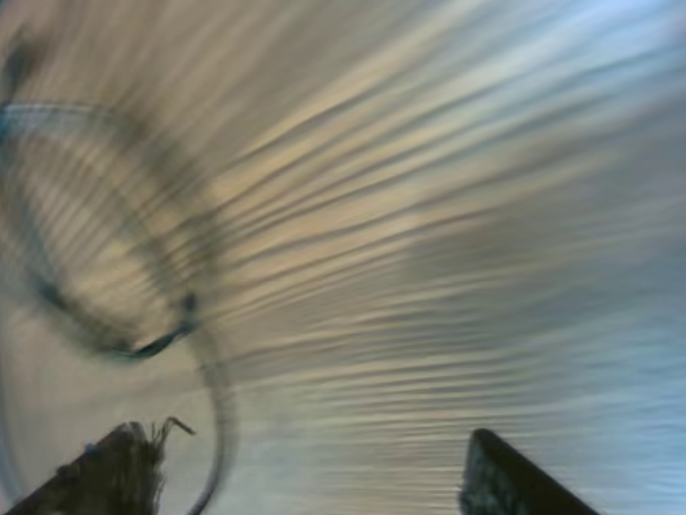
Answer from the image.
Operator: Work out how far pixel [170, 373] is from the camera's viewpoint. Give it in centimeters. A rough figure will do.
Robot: Around 27 centimeters.
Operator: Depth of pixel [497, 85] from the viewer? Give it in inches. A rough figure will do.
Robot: Approximately 5 inches.
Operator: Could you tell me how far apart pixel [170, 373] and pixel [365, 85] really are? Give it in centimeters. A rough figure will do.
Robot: About 19 centimeters apart.
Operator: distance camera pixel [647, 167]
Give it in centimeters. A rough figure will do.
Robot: Somewhere near 12 centimeters.
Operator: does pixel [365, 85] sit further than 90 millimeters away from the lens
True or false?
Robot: True.
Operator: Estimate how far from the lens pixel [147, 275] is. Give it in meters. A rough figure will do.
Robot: About 0.25 meters from the camera.
